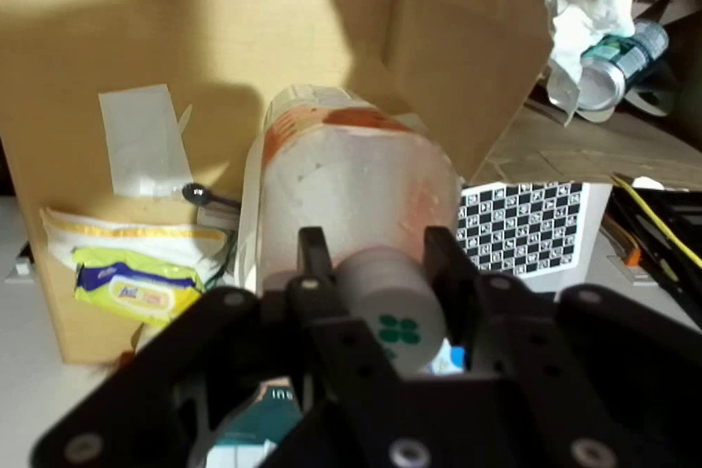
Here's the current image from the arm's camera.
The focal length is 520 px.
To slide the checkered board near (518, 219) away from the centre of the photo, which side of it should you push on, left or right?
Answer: Left.
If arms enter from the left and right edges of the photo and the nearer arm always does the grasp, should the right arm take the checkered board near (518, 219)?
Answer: Yes.
